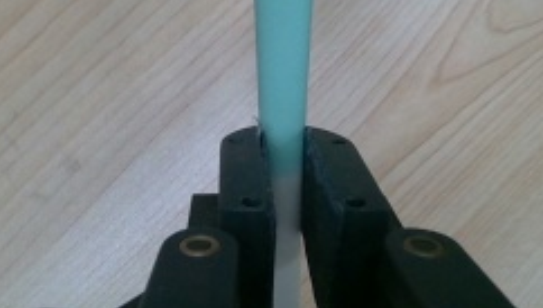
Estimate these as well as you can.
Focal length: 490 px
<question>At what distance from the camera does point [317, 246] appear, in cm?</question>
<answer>9.2</answer>
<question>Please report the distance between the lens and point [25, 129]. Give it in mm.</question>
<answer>175</answer>
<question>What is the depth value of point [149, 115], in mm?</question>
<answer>176</answer>
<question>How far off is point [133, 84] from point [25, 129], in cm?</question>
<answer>4.4</answer>
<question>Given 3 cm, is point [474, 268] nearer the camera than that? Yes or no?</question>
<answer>no</answer>
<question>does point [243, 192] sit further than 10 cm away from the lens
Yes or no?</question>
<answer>no</answer>
